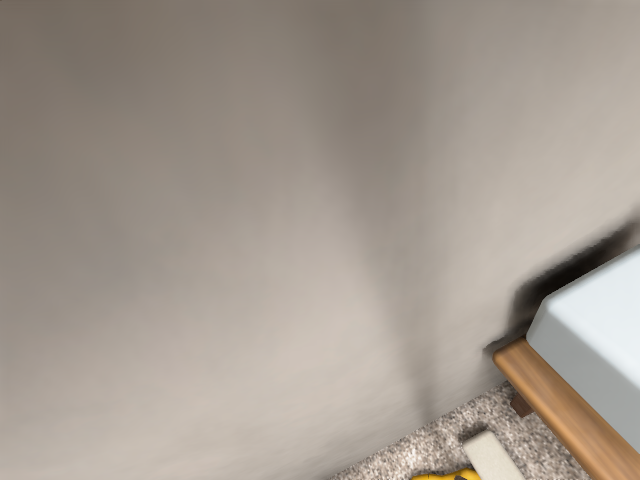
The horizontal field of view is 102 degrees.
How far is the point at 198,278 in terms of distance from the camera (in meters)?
0.20

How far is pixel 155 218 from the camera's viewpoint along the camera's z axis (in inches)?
6.36

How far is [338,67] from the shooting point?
0.14 metres

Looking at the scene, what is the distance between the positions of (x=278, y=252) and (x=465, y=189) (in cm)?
18.4

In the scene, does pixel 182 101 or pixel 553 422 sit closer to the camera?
pixel 182 101

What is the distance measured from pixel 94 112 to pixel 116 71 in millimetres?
22

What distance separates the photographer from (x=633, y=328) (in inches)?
13.13

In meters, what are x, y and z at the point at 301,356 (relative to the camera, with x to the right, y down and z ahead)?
(-0.025, 0.156, 0.344)

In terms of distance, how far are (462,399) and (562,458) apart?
36.5cm

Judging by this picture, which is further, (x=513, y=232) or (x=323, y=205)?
(x=513, y=232)

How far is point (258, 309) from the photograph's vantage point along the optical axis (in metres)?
0.25

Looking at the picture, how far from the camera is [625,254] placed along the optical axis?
1.275 feet

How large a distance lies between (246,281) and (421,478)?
4.389 feet

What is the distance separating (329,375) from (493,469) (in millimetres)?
1044

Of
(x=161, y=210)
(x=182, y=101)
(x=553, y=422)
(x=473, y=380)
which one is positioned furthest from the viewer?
(x=473, y=380)

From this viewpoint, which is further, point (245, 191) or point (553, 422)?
point (553, 422)

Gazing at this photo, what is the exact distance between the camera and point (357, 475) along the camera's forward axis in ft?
3.83

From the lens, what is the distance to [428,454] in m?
1.11

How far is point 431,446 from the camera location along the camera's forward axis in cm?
112.4

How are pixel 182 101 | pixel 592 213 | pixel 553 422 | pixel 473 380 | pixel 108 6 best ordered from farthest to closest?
pixel 473 380 > pixel 553 422 > pixel 592 213 > pixel 182 101 > pixel 108 6

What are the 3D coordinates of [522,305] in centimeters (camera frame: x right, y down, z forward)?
(41.9, 13.6, 53.3)

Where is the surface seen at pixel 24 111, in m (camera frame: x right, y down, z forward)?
(-0.129, -0.056, 0.113)

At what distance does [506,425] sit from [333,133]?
145.1 centimetres
